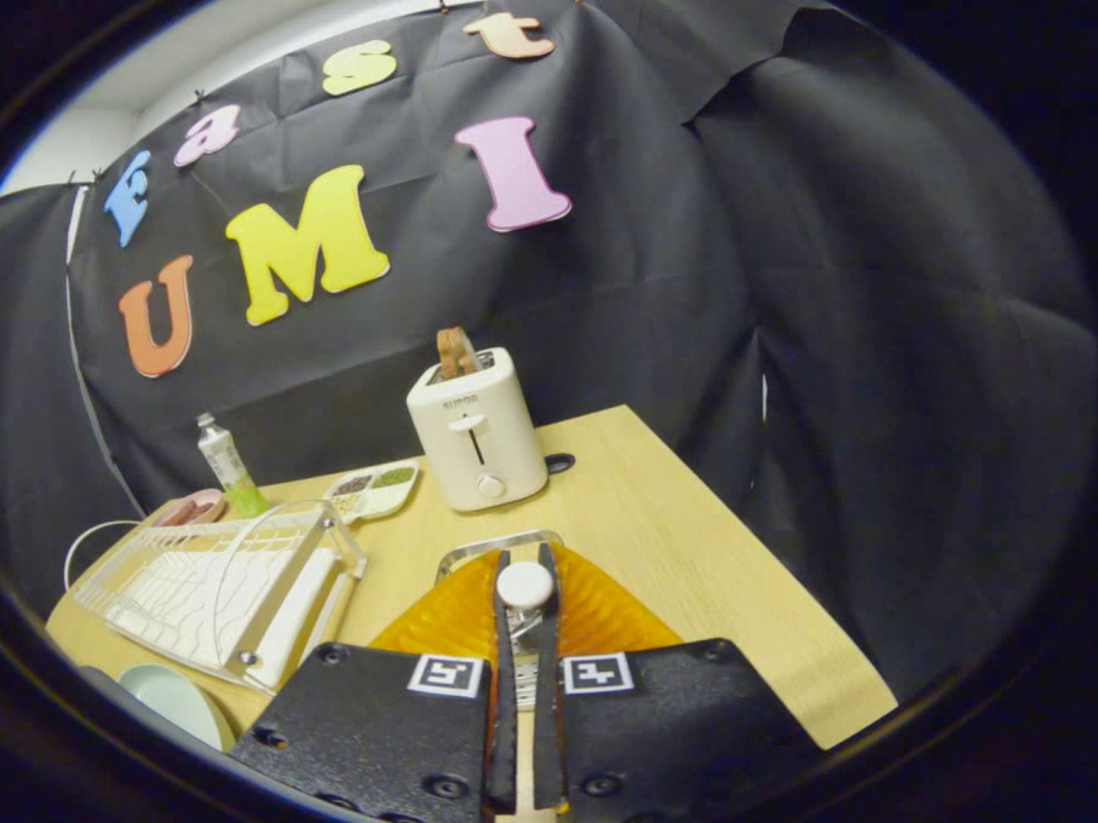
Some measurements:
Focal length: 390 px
Question: What distance separates the toaster from the camera (cm)?
Answer: 39.1 centimetres

Question: Width of the toaster please. (Unit: cm)
Answer: 12.2 centimetres

